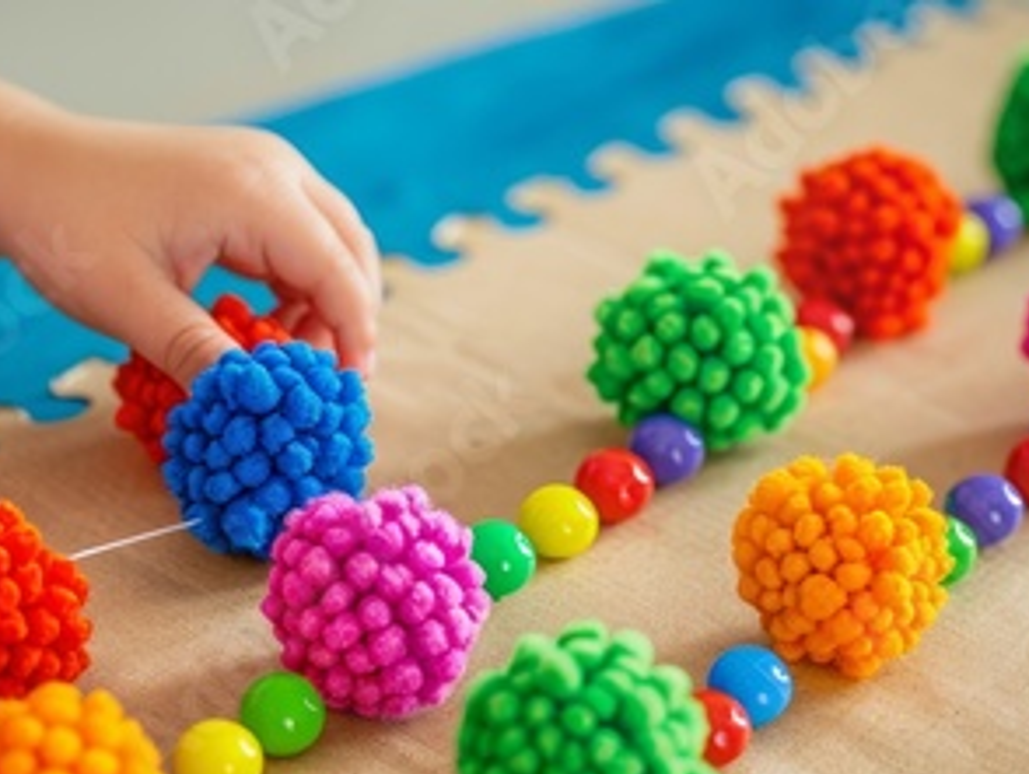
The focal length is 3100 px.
### What width must the gripper clear to close on the blue textured ball at column 264, row 443 in inches? Tell me briefly.
I'd say 1.5 inches.

### Which sits in front relative to the camera, the bumpy plastic ball at column 586, row 758 or the blue textured ball at column 264, row 443? Tell me briefly.
Closer: the bumpy plastic ball

### What would you say the width of the pink textured ball at column 376, row 600 is in inches? Tell me briefly.
Close to 1.5 inches.

### How far is the pink textured ball at column 376, row 600 from me, looking through this camera in inches? Tell me briefly.
About 19.4 inches.

### What's the distance from my viewpoint to the red textured ball at column 8, row 614 in inches? Tell me briefly.
The camera is 19.2 inches from the red textured ball at column 8, row 614.

